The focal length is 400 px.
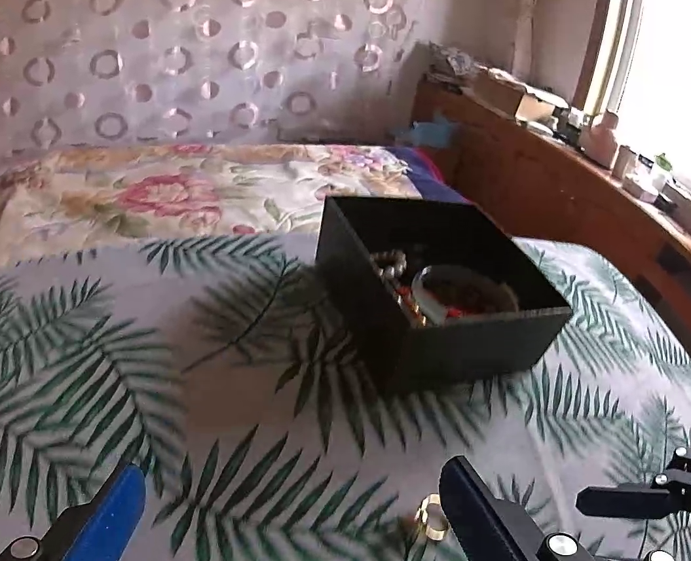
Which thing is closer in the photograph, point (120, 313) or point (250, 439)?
point (250, 439)

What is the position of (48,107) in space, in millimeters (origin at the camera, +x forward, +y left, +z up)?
(1368, 1300, 889)

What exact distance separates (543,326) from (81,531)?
0.24 m

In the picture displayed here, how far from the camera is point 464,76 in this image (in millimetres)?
1821

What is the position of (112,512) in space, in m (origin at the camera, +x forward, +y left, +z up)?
(0.074, 0.056, -0.055)

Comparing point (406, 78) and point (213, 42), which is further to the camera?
point (406, 78)

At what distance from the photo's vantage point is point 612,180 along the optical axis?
3.981 ft

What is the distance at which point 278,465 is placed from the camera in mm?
168

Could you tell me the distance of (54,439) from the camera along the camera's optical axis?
0.15 meters

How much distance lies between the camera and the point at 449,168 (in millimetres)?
1880

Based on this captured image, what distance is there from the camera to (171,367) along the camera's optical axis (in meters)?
0.20

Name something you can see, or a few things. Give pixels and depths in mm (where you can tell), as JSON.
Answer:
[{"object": "gold ring", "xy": [430, 518]}, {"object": "palm-leaf cloth", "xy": [229, 433], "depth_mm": 175}, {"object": "black open box", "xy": [478, 328], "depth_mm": 194}, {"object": "floral bed", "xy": [164, 197], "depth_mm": 919}]

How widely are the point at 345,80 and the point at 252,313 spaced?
1.96m

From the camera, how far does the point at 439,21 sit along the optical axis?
184.9 centimetres

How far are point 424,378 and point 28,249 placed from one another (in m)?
0.80

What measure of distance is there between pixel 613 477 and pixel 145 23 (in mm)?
2019

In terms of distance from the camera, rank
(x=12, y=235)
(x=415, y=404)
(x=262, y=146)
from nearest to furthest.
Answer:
(x=415, y=404)
(x=12, y=235)
(x=262, y=146)

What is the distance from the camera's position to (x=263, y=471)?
0.16 meters
